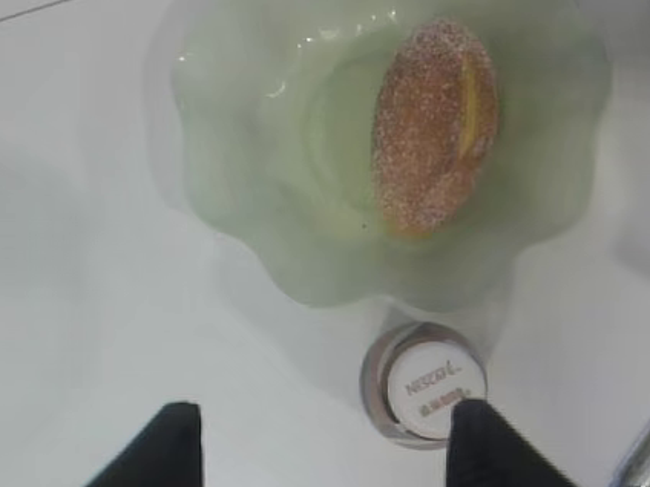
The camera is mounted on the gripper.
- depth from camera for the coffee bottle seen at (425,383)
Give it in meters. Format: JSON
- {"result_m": 0.248}
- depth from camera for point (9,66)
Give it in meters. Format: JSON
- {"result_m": 0.456}
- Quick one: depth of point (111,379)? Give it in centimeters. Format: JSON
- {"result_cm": 42.1}
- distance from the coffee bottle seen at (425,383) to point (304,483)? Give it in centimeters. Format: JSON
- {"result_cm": 18.2}
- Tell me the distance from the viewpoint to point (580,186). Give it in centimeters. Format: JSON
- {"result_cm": 37.3}
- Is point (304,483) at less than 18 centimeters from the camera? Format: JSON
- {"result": false}
